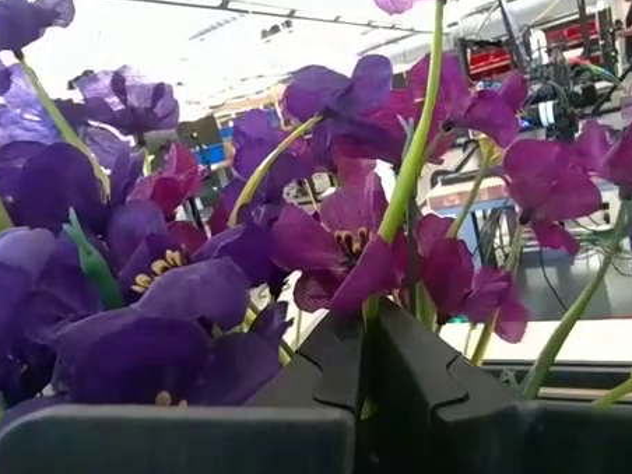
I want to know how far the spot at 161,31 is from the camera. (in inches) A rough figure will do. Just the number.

169

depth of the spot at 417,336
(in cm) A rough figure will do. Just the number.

8

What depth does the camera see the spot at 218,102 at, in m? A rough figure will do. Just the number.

4.59

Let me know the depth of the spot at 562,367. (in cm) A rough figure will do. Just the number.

42

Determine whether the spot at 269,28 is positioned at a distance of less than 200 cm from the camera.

No.

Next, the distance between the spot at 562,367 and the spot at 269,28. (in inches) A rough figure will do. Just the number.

181

